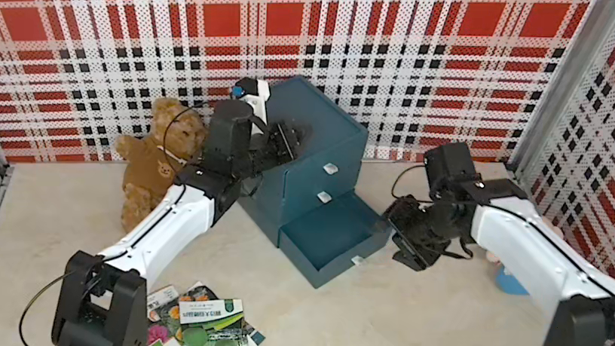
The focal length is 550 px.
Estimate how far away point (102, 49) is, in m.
1.06
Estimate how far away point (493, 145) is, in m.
1.25
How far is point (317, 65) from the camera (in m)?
1.10
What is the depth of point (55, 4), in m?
0.98
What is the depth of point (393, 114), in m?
1.21
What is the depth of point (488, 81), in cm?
112.4
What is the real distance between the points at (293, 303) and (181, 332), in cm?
21.7
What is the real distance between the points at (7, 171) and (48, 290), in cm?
80.0
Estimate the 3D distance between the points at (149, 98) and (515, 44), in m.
0.73
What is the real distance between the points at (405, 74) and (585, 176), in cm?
39.5
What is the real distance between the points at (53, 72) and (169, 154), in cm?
28.2
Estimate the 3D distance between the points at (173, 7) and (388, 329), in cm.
69.2
